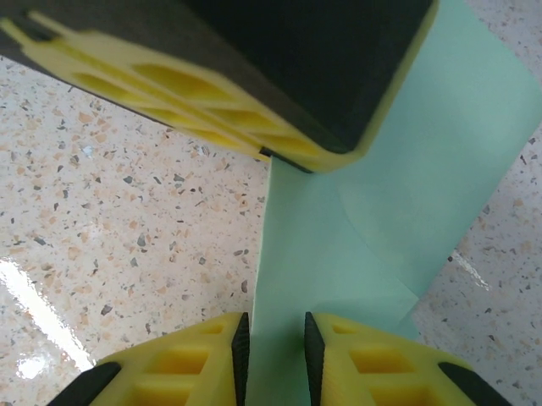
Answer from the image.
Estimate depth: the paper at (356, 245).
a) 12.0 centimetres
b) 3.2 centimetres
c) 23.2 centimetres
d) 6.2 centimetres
a) 12.0 centimetres
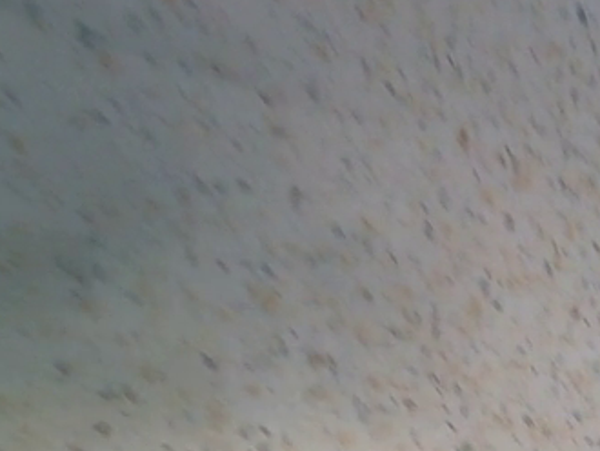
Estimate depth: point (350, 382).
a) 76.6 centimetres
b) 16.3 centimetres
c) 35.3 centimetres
b) 16.3 centimetres
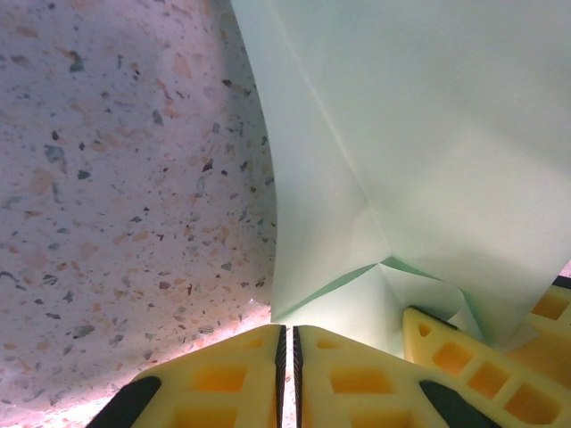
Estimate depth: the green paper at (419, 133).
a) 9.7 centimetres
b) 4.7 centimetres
a) 9.7 centimetres
